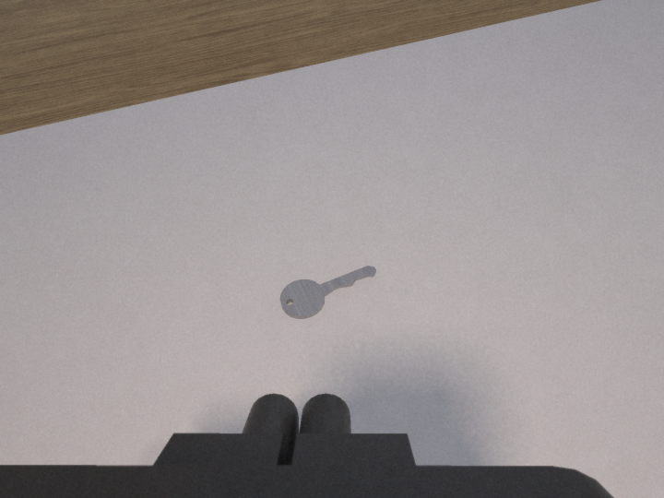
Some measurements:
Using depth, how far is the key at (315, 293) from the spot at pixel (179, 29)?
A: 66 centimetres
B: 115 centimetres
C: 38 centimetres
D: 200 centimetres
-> D
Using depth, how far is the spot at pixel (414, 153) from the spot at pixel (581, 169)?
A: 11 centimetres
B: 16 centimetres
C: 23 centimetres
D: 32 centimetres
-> A
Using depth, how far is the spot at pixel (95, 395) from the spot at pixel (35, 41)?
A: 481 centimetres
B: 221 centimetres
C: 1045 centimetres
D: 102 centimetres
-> B
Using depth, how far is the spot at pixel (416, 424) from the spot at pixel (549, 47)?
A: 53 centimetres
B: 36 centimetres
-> B
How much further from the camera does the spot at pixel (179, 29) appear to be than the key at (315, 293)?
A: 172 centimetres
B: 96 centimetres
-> A
